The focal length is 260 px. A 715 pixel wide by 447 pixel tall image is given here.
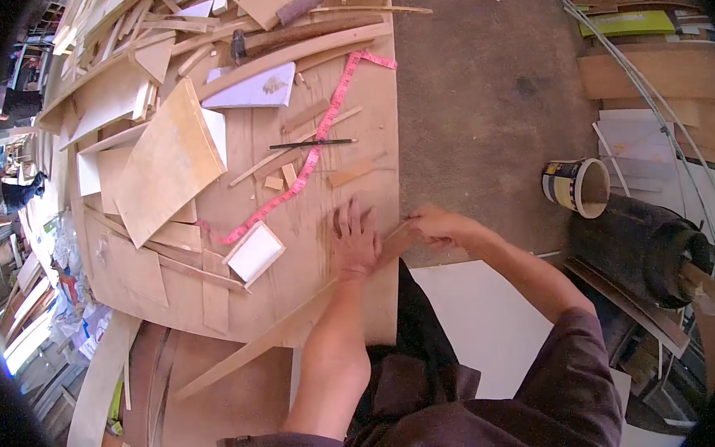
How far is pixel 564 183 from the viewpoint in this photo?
92.1 cm

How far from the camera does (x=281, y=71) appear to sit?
39.1cm

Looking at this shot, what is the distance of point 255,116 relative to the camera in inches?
17.44

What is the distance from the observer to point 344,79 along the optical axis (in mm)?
427

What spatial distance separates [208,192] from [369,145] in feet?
1.154

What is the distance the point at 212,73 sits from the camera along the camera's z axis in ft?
1.306

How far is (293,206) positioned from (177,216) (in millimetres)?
266

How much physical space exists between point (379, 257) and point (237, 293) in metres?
0.335

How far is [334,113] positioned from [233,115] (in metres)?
0.207

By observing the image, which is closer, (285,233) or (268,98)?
(268,98)

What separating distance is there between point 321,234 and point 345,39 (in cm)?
37.9

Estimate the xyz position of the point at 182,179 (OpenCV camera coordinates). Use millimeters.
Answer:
(-278, -65, 329)

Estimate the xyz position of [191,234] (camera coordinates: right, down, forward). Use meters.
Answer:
(-0.374, 0.029, 0.483)

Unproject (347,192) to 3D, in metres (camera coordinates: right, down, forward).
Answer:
(-0.019, -0.058, 0.481)

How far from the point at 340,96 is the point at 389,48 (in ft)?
0.469

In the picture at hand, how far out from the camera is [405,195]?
119.3 cm

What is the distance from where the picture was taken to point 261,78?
1.286ft

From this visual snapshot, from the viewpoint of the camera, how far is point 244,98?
408mm

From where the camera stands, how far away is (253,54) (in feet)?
1.217
